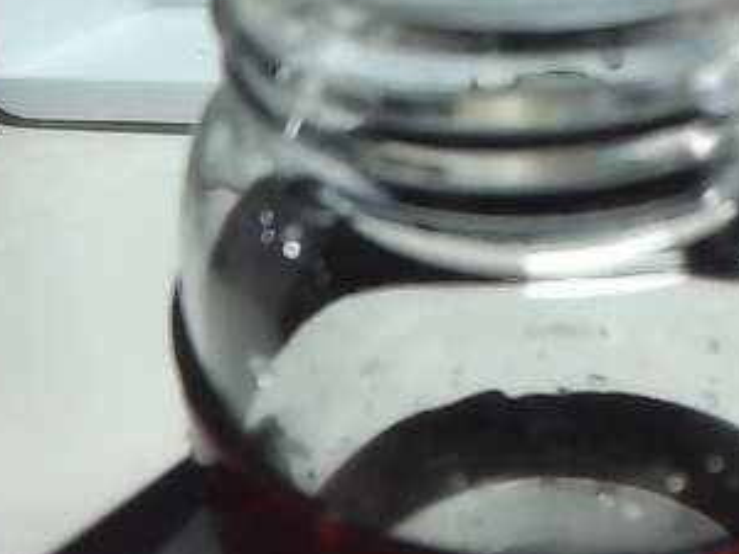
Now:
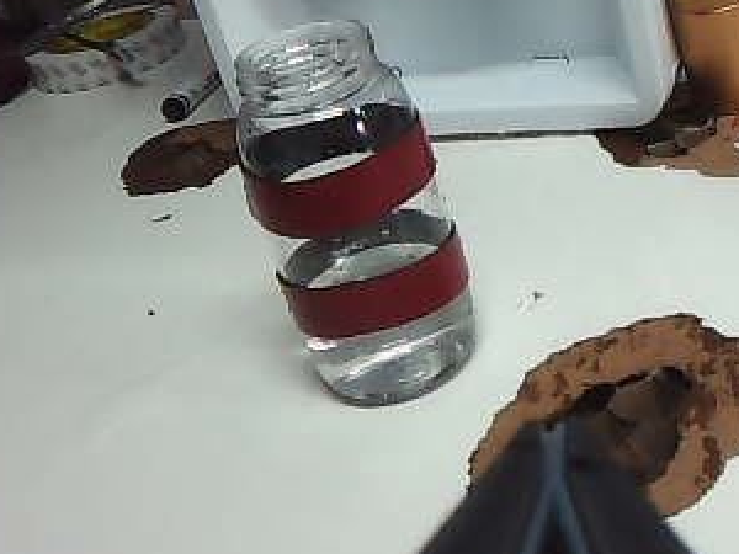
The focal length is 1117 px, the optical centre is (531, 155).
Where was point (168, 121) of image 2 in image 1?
out of view
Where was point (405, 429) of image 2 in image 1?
out of view
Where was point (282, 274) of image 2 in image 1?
out of view
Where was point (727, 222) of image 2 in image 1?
out of view
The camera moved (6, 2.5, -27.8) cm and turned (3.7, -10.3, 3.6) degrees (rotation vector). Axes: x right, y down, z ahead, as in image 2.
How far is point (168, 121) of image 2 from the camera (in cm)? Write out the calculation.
Match in image 1: out of view, so can't triangulate
Depth ≈ 72.2 cm
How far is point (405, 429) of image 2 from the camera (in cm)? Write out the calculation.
Match in image 1: out of view, so can't triangulate
Depth ≈ 38.3 cm
